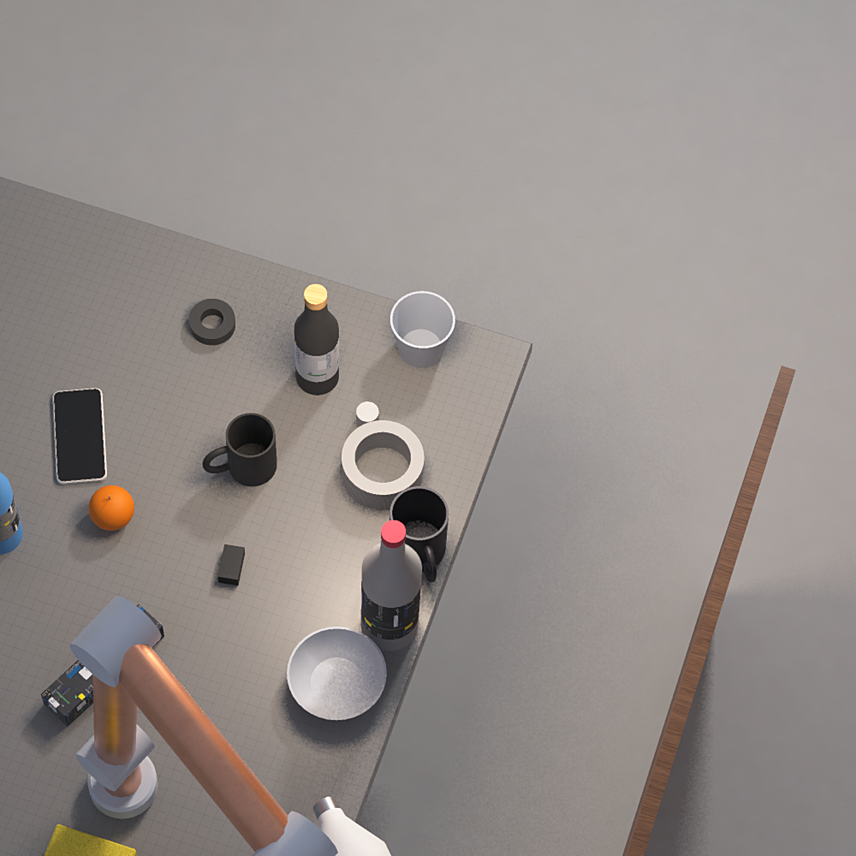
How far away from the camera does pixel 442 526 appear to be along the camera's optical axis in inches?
131.89

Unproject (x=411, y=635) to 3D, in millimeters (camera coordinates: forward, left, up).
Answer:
(3291, 22, -272)

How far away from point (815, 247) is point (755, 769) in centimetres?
96.8

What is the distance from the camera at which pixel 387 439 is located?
3.41m

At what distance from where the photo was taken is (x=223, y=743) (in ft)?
8.63

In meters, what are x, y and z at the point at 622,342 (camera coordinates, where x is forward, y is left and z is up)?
(4.287, -0.333, 0.145)

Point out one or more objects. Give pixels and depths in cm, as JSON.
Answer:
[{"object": "phone", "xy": [80, 436], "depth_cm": 342.2}, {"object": "bottle", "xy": [390, 590], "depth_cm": 313.2}]

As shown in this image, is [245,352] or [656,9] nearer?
[245,352]

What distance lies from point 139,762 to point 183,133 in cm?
165.7

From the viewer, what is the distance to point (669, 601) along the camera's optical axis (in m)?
4.08

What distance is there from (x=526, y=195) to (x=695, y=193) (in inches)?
11.79

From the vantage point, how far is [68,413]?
3437mm

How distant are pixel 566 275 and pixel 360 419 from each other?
1011 mm

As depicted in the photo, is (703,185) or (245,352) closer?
(245,352)

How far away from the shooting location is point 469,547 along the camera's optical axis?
4.11m

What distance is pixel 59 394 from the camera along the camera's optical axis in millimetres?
3450

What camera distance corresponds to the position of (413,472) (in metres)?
3.37
